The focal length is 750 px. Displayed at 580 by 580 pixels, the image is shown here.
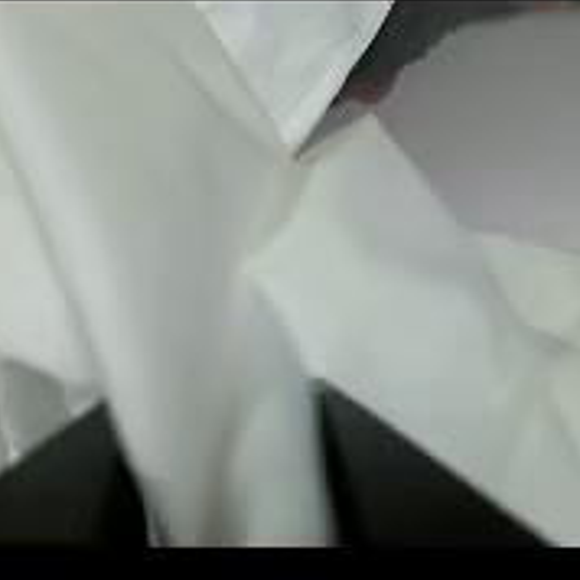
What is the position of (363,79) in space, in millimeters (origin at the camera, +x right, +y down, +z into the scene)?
(42, -123, 447)

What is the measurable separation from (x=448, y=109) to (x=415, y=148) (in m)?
0.028

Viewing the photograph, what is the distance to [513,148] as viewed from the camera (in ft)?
1.264

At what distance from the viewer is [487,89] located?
1.342 ft

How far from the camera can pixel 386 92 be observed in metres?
0.435

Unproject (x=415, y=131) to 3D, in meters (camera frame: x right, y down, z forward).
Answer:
(0.067, -0.085, 0.415)

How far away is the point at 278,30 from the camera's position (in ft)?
1.570

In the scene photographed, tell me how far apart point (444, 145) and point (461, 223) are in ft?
0.166

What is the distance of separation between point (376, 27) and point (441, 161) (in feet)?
0.348

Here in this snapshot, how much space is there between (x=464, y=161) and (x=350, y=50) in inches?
4.24

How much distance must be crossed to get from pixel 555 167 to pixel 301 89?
15.6 centimetres

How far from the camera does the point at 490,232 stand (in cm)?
36.8

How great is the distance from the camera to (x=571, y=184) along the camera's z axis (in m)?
0.363

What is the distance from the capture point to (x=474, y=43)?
16.80 inches

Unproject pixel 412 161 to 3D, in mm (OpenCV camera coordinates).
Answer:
(65, -68, 407)

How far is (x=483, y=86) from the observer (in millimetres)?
411

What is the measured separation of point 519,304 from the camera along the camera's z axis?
34.2 centimetres

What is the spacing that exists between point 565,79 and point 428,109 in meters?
0.068
